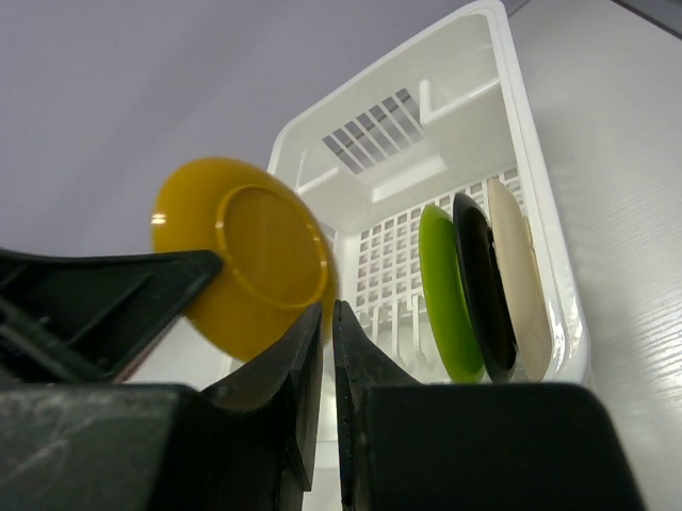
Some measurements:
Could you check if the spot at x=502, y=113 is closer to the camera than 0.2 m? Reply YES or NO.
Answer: NO
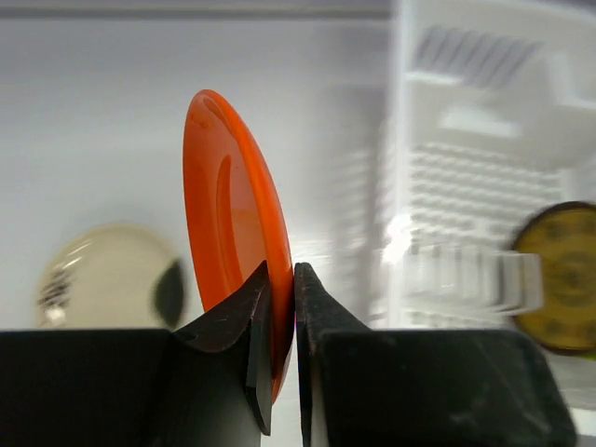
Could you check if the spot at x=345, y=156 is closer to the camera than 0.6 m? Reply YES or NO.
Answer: YES
